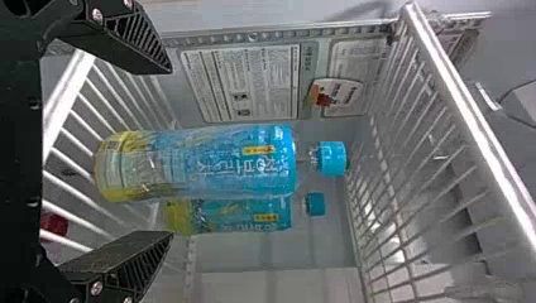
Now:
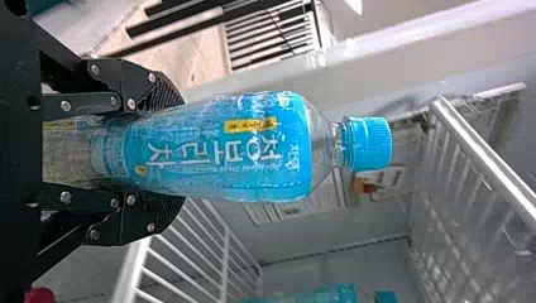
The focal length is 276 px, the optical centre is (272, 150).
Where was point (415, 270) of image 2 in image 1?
[345, 191]
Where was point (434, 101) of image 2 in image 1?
[406, 5]
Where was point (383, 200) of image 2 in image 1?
[333, 117]
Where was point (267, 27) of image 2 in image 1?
out of view
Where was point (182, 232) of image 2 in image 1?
[123, 98]
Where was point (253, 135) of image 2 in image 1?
moved
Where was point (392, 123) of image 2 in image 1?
[361, 28]
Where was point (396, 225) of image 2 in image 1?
hidden
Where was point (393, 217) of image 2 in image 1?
[338, 138]
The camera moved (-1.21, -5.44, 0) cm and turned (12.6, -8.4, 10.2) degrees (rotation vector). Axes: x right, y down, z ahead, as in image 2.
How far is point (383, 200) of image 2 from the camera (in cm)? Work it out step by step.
Same point in image 1: (333, 117)
Lens distortion: small
Corrected for the turn = (333, 117) rotated by (-12.6, 8.4, -10.2) degrees = (375, 163)
Disparity in y = 163 - 200 = -37 px
Pixels from centre = 163 - 150 = 13 px
Depth = (focal length · move down - pixels from centre · move ahead) / disparity = (276 · (-5.44) - 13 · 0) / (-37) = (-1501.44 - 0) / (-37) = -1501.44 / (-37) = 40.6 cm
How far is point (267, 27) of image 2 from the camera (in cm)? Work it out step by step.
Same point in image 1: out of view, so can't triangulate
Depth by eye ≈ 428.0 cm
